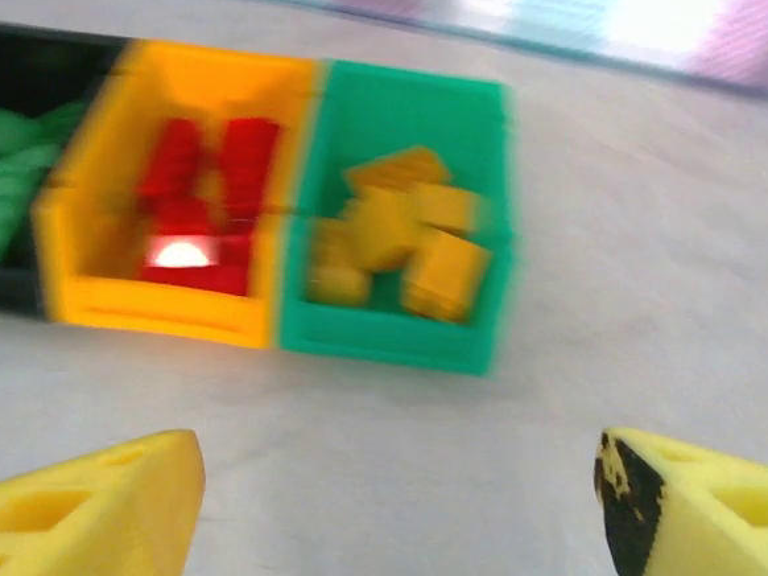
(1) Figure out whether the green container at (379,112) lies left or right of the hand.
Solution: left
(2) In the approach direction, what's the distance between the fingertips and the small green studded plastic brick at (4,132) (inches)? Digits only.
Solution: 11.2
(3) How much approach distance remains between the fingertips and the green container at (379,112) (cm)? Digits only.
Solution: 29.7
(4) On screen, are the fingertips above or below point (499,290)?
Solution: below
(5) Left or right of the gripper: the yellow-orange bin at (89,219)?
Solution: left
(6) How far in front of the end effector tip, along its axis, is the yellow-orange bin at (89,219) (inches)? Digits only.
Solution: 7.6
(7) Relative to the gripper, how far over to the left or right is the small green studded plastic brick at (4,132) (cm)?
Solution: left by 26.6
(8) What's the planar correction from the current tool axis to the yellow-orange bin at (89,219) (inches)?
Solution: left by 6.6, then down by 1.3
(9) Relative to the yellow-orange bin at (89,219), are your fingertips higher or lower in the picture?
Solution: lower
